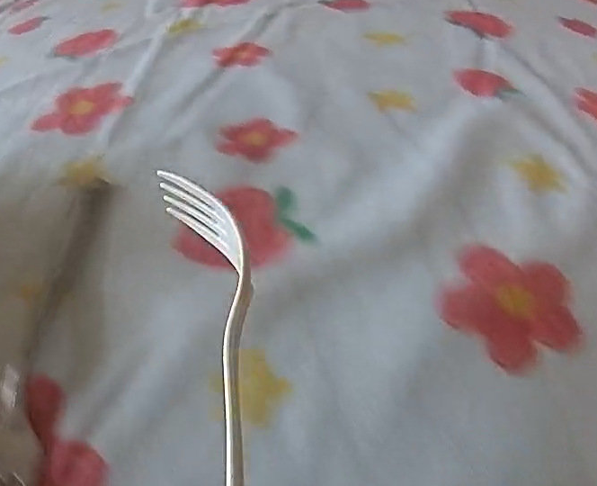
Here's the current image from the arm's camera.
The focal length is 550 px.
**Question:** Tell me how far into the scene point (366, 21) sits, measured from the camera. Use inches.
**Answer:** 14.2

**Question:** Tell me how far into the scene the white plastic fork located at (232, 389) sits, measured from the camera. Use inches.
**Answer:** 6.0

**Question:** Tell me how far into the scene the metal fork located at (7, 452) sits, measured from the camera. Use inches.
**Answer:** 5.8

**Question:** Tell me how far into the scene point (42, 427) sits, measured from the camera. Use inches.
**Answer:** 6.2

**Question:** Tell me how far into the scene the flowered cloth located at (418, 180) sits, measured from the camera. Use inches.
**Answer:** 9.3

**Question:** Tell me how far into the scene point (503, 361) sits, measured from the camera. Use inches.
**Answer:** 6.8

